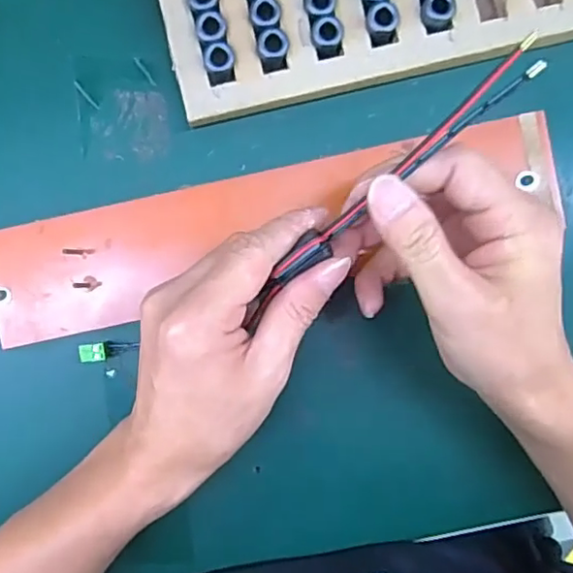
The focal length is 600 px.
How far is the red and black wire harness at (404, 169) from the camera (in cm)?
26.9
